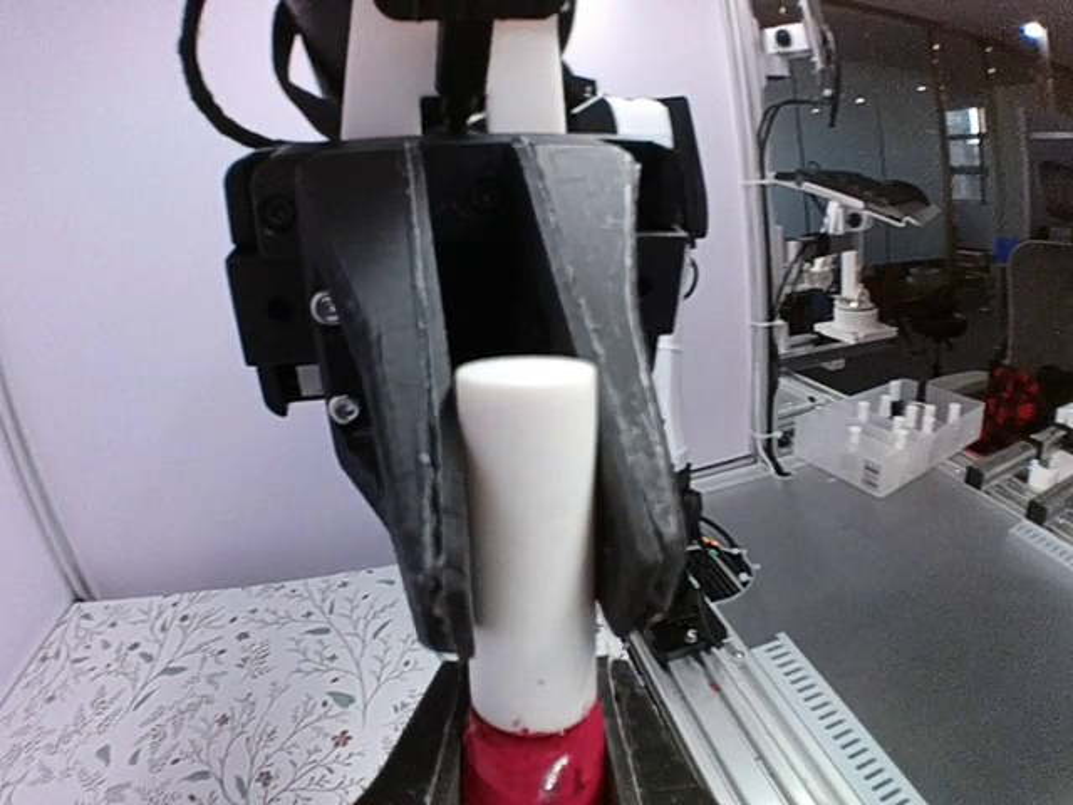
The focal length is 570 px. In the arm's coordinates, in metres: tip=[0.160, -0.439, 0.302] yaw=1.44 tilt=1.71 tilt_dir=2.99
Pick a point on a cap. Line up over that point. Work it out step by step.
Cap: at (528, 537)
Spot straight below the gripper: (532, 684)
Offset right in the picture: about 0.006 m
Offset up in the picture: about -0.023 m, after correcting for the viewing angle (in raw pixels, the point is above the landing spot)
Picture right, in the arm's axes = (cos(yaw), sin(yaw)) = (cos(1.44), sin(1.44)) = (0.130, 0.991)
Picture up, in the arm's axes = (-sin(yaw), cos(yaw)) = (-0.991, 0.130)
Move = offset right * picture right + offset up * picture up = 0.006 * (0.130, 0.991) + (-0.023) * (-0.991, 0.130) = (0.024, 0.003) m
New position = tip + move = (0.160, -0.439) + (0.024, 0.003) = (0.184, -0.436) m
Distance to move = sqrt(0.024^2 + 0.003^2) = 0.024 m
Lined up already (within 0.02 m)? 0.024 >= 0.02, so no
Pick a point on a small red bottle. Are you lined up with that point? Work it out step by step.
Small red bottle: at (535, 767)
Spot straight below the gripper: (532, 684)
Offset right in the picture: about 0.003 m
Offset up in the picture: about -0.030 m
Picture right, in the arm's axes = (cos(yaw), sin(yaw)) = (cos(1.44), sin(1.44)) = (0.130, 0.991)
Picture up, in the arm's axes = (-sin(yaw), cos(yaw)) = (-0.991, 0.130)
Move = offset right * picture right + offset up * picture up = 0.003 * (0.130, 0.991) + (-0.030) * (-0.991, 0.130) = (0.030, -0.001) m
New position = tip + move = (0.160, -0.439) + (0.030, -0.001) = (0.190, -0.440) m
Distance to move = sqrt(0.030^2 + (-0.001)^2) = 0.030 m
Lined up (within 0.02 m)? 0.030 >= 0.02, so no
